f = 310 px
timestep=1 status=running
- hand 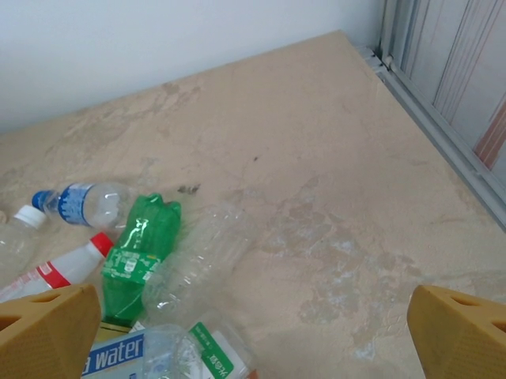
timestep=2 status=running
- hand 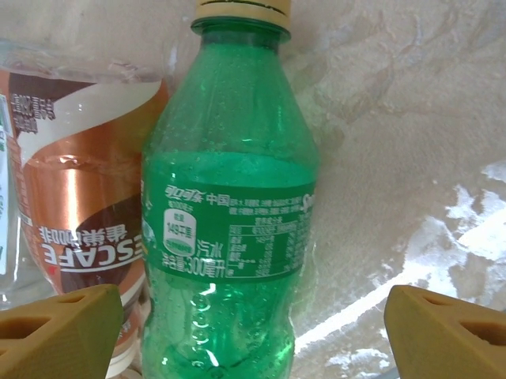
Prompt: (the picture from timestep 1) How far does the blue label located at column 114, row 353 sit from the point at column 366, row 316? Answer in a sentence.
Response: The 3D distance between the point at column 366, row 316 and the blue label located at column 114, row 353 comes to 0.216 meters.

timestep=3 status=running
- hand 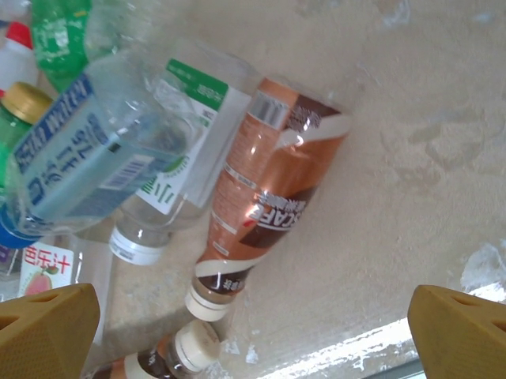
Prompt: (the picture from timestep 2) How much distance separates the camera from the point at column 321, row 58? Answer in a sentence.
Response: Measured from the camera, the point at column 321, row 58 is 0.124 meters away.

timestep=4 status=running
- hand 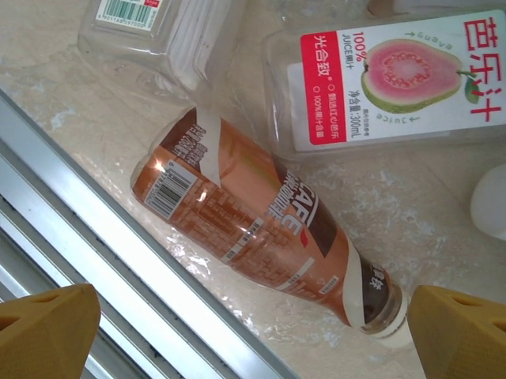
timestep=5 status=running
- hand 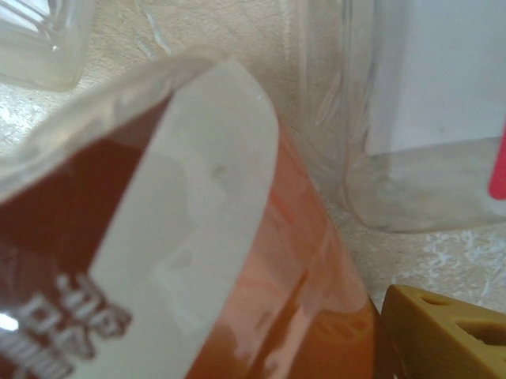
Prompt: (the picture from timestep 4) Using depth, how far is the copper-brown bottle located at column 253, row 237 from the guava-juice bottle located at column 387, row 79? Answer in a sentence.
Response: The Euclidean distance from the copper-brown bottle located at column 253, row 237 to the guava-juice bottle located at column 387, row 79 measures 0.094 meters.

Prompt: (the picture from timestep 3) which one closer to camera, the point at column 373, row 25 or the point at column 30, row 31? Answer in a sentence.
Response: Looking at the point at column 373, row 25 and the point at column 30, row 31, the camera sits closer to the point at column 373, row 25.

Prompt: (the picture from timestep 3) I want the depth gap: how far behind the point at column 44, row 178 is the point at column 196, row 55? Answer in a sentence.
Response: Seen from the camera, the point at column 196, row 55 lies further off than the point at column 44, row 178 by about 0.036 meters.

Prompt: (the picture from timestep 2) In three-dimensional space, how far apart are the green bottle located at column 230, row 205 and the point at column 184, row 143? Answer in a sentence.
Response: The distance of the green bottle located at column 230, row 205 from the point at column 184, row 143 is about 0.022 meters.

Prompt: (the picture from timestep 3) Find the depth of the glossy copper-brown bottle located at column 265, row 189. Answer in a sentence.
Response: From the lens, the glossy copper-brown bottle located at column 265, row 189 is about 0.168 meters away.

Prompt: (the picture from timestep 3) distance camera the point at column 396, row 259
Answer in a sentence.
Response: The estimated depth of the point at column 396, row 259 from the camera is 0.199 meters.

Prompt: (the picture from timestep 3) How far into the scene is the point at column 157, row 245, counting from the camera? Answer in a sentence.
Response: The distance from the camera to the point at column 157, row 245 is 0.225 meters.

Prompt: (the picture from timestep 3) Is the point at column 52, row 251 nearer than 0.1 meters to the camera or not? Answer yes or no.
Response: No.

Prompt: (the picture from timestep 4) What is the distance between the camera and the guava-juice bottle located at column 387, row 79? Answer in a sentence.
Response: In camera coordinates, the guava-juice bottle located at column 387, row 79 has a depth of 0.141 meters.

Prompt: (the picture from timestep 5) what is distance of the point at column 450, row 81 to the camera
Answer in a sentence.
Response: The point at column 450, row 81 is at a depth of 0.081 meters.

